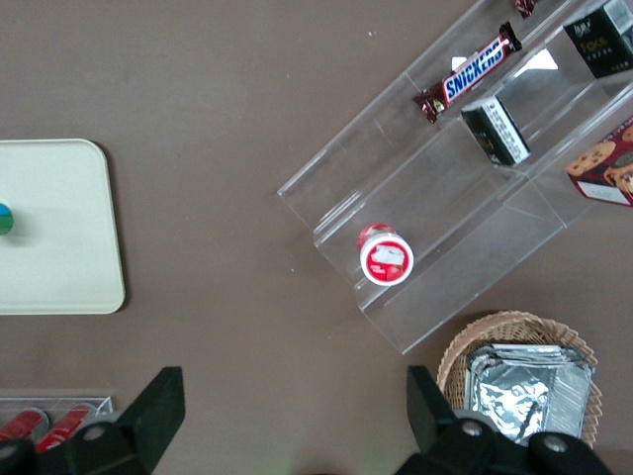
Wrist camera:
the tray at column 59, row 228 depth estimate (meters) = 0.573
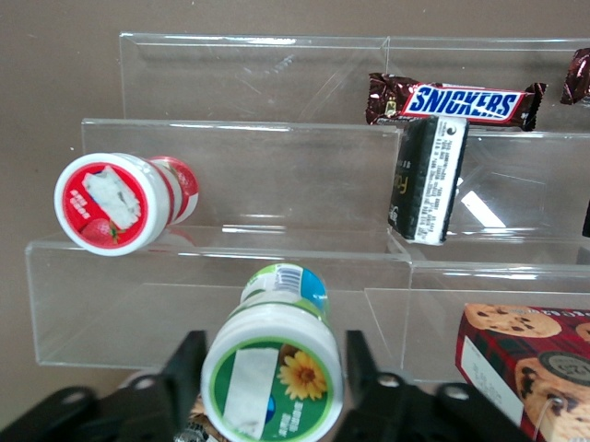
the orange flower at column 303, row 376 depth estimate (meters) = 0.129
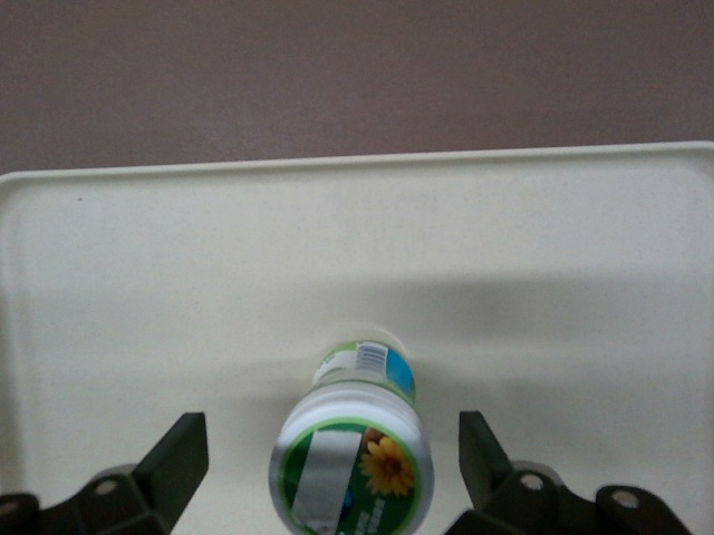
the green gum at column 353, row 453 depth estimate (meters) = 0.136
